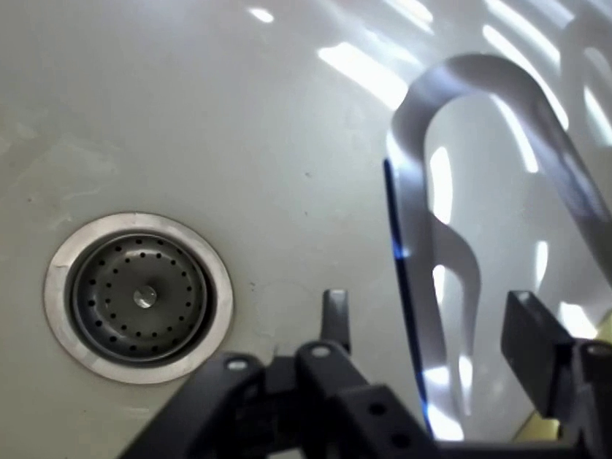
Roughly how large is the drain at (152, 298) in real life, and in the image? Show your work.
Actual span ~ 11.0 cm
Edges: (44, 298), (231, 298)
Span in pixels = 231 - 44 = 187 px
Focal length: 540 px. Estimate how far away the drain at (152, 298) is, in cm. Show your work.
Depth = focal length * actual span / span in pixels = 540 * 11.0 / 187 = 31.8 cm
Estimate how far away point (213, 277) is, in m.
0.326
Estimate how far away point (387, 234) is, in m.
0.321
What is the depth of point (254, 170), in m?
0.308
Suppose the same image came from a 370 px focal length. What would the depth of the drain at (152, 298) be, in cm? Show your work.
Depth = focal length * actual span / span in pixels = 370 * 11.0 / 187 = 21.8 cm
